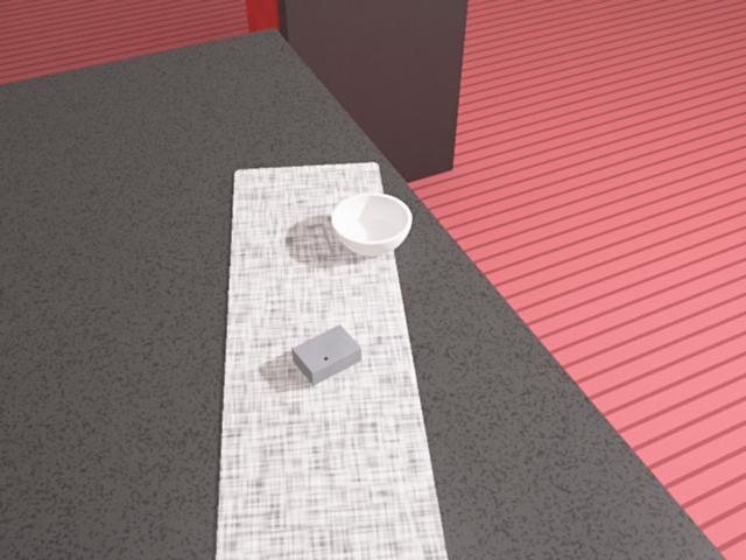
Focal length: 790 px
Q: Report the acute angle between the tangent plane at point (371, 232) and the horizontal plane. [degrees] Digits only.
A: 0
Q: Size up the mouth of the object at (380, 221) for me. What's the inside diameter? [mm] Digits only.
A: 100
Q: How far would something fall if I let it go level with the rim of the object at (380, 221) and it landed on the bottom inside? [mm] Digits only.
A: 33
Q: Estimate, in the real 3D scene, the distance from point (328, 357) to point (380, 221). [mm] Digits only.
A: 279
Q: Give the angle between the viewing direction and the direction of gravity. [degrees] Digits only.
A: 46
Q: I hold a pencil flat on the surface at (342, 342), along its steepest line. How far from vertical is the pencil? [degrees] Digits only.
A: 90
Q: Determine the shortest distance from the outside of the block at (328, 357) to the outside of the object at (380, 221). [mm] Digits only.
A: 136
